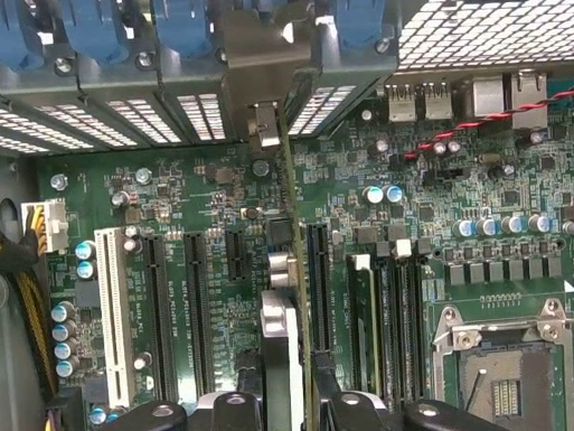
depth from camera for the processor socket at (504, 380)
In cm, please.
approximately 23.5cm
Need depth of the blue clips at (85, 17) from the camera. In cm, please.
approximately 9.5cm
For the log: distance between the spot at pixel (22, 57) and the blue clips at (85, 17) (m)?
approximately 0.019m
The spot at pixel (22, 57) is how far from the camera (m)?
approximately 0.099m
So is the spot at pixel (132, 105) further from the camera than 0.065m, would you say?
yes
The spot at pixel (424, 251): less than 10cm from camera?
no
